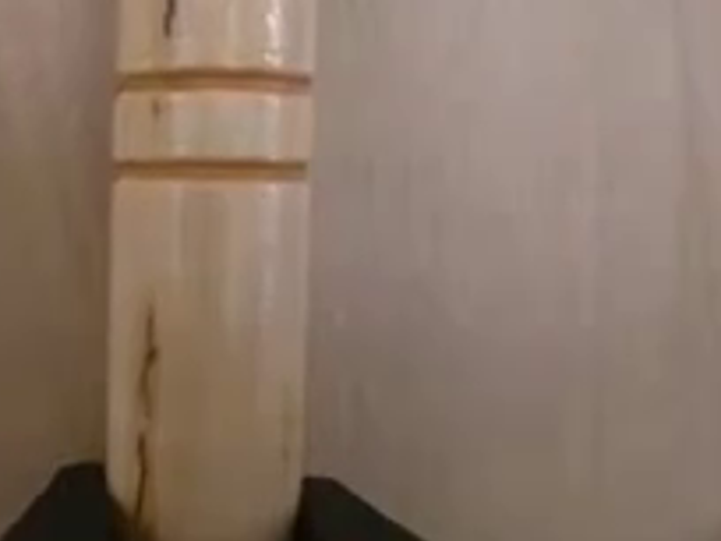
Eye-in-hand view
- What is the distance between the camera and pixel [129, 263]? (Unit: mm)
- around 92 millimeters
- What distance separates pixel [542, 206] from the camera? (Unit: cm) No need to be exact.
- around 11 centimeters
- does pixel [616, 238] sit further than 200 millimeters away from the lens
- no
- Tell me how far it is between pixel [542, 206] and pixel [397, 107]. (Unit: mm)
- around 16 millimeters
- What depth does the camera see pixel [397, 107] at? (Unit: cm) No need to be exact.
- around 11 centimeters
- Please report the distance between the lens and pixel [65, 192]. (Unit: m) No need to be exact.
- around 0.10 meters
